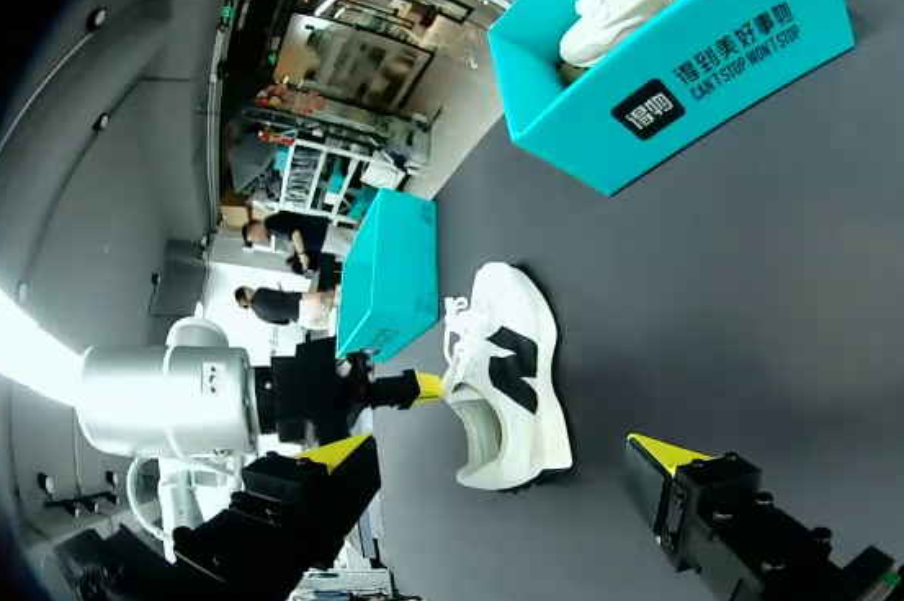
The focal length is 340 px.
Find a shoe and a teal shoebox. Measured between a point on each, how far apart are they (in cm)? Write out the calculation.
Shoe: pixel (497, 382), depth ≈ 35.8 cm
Teal shoebox: pixel (617, 118), depth ≈ 25.6 cm
Gap across the image ≈ 26.8 cm
Depth gap = 35.8 − 25.6 = 10.2 cm
Straight-line distance = √(gap across the image² + depth gap²) = √(26.8² + 10.2²) = 28.7 cm
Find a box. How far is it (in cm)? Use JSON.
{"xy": [388, 306], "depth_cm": 62.0}
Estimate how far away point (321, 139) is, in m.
2.706
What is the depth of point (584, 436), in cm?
35.3
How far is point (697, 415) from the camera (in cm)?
25.6
